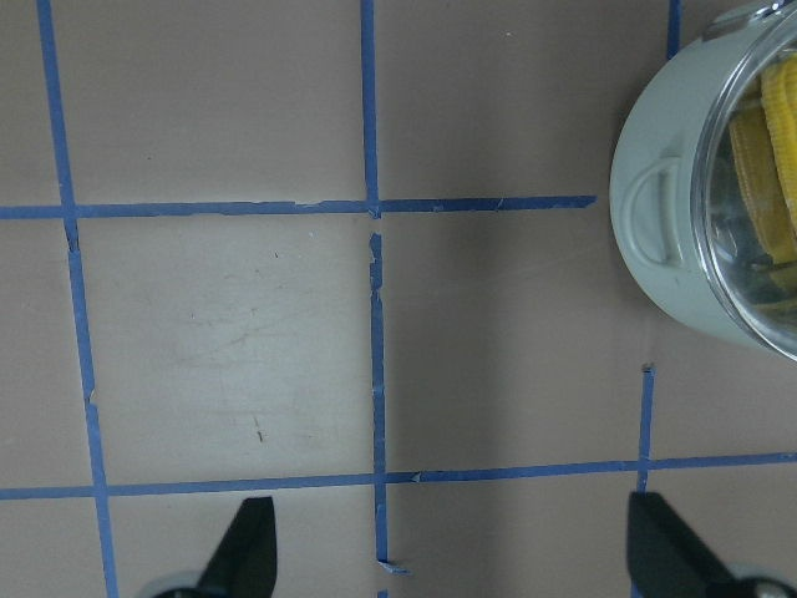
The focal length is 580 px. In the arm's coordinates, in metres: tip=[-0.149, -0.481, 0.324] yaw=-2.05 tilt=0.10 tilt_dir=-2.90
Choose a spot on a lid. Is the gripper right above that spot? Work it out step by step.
Lid: pixel (745, 180)
Where the gripper would land: (391, 300)
Error right in the image ≈ 0.279 m
Error up in the image ≈ 0.095 m
Image right, in the arm's axes = (cos(yaw), sin(yaw)) = (cos(-2.05), sin(-2.05)) = (-0.461, -0.887)
Image up, in the arm's axes = (-sin(yaw), cos(yaw)) = (0.887, -0.461)
Move = error right * image right + error up * image up = 0.279 * (-0.461, -0.887) + 0.095 * (0.887, -0.461) = (-0.044, -0.291) m
New position = tip + move = (-0.149, -0.481) + (-0.044, -0.291) = (-0.193, -0.772) m
Distance to move = sqrt((-0.044)^2 + (-0.291)^2) = 0.294 m
Lined up (within 0.02 m)? 0.294 >= 0.02, so no
